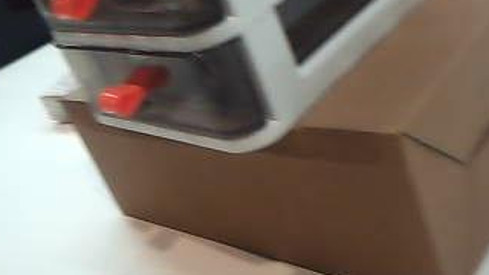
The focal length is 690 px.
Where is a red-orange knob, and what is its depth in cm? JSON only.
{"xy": [75, 3], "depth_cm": 29.9}
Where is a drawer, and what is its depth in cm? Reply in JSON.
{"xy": [200, 93], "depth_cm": 29.5}
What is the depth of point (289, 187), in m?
0.329
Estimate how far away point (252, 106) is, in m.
0.290
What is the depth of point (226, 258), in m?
0.389
